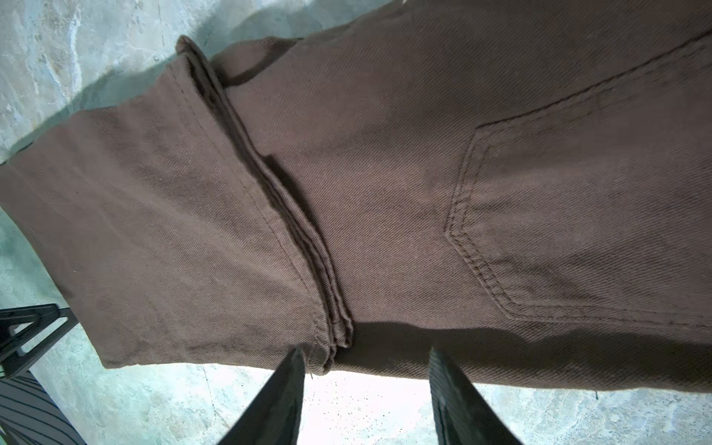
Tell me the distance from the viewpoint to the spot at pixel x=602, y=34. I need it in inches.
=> About 3.7 in
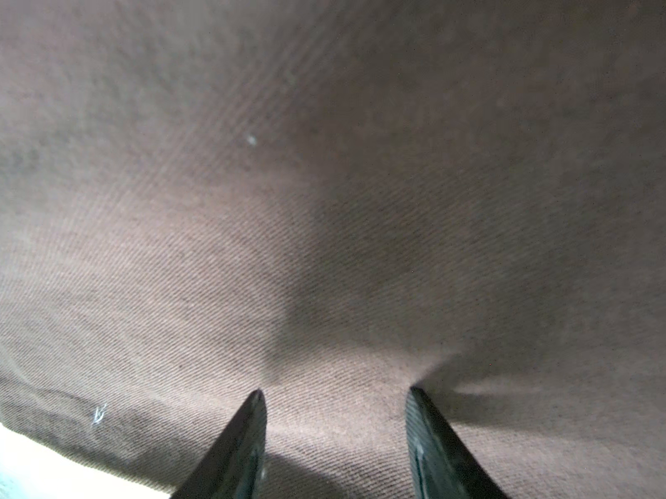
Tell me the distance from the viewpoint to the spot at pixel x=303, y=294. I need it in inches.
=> About 3.4 in
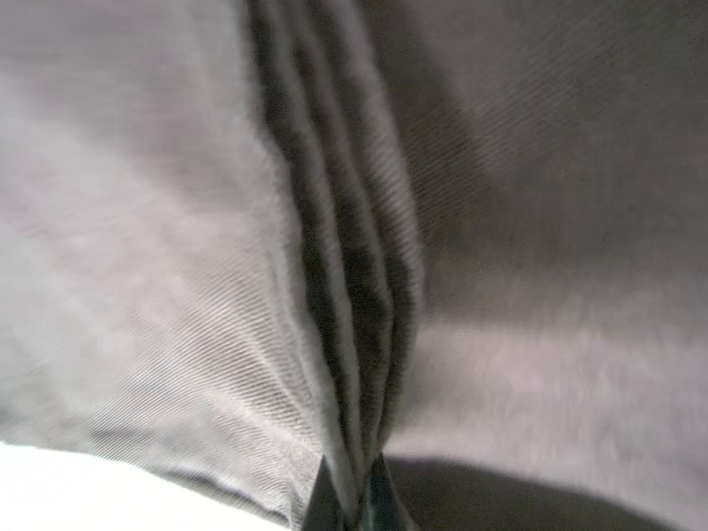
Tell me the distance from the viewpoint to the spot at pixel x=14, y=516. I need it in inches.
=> About 14.3 in
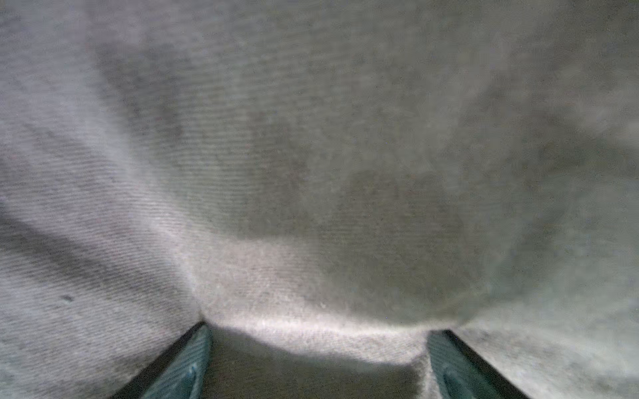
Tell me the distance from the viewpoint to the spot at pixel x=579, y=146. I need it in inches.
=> About 2.8 in
